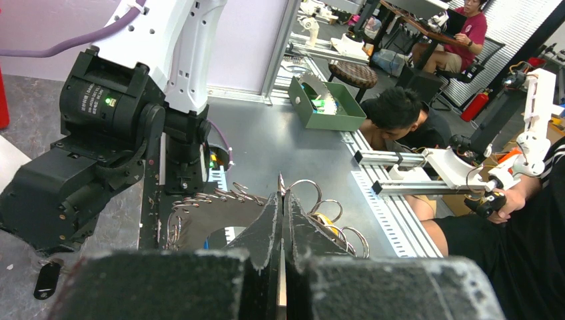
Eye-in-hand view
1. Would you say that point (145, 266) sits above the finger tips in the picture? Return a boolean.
False
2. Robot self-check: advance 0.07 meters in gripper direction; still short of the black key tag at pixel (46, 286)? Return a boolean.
False
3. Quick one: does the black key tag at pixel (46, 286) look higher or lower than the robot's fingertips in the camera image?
Lower
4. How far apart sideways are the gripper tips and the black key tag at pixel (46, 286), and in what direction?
0.316 meters to the left
